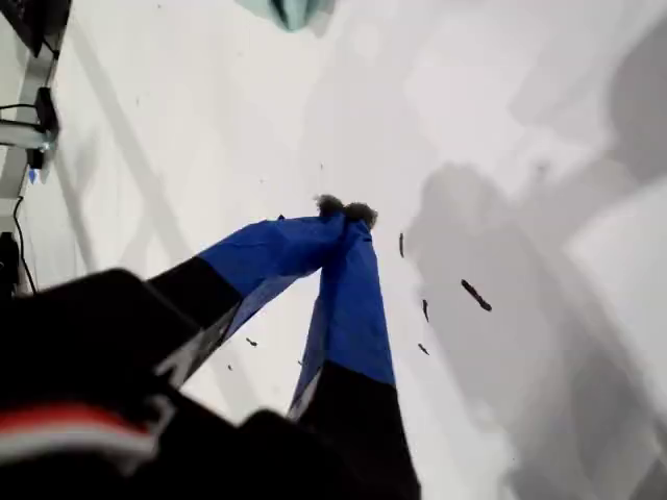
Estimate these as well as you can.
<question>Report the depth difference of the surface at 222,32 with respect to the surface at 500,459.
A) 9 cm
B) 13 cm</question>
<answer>B)</answer>
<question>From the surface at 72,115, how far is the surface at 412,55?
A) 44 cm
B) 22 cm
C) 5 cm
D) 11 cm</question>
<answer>A)</answer>
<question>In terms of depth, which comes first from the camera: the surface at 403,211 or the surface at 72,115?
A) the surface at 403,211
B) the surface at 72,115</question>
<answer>A)</answer>
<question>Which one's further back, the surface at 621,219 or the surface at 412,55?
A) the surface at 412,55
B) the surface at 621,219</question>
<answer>A)</answer>
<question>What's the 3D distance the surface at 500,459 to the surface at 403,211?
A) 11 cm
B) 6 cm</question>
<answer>A)</answer>
